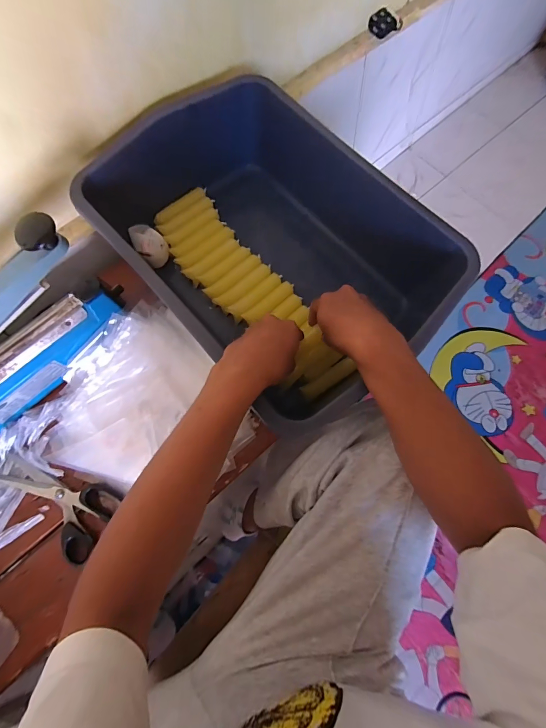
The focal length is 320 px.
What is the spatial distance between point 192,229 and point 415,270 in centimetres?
38.7

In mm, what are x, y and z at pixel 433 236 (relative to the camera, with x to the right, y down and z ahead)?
(226, -179, 456)

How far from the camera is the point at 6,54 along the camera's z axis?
37.2cm

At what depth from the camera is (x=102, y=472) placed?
48.1cm

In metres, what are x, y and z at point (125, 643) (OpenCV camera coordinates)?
(-0.114, 0.215, 0.250)

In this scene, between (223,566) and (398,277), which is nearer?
(398,277)

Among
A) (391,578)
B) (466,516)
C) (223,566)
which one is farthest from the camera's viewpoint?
(223,566)

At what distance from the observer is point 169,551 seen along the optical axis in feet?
0.957

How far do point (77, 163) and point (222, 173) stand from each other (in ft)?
0.776

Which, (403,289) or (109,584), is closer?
(109,584)

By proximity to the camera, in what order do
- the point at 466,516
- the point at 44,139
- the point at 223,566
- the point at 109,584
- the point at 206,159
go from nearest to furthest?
the point at 109,584 → the point at 466,516 → the point at 44,139 → the point at 206,159 → the point at 223,566

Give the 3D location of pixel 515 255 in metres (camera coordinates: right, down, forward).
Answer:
(0.726, -0.324, 0.970)

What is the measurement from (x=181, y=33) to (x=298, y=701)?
0.830m

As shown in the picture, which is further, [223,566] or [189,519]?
[223,566]

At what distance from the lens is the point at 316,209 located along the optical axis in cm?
58.1

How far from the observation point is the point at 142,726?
223mm

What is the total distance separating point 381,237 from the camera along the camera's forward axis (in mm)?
515

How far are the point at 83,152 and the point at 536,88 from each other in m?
1.566

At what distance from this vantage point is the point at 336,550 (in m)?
0.407

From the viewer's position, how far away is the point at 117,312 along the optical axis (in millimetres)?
489

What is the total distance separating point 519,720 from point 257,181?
0.730 meters

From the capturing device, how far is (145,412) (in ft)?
1.615

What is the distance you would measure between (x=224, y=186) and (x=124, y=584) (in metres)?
0.620
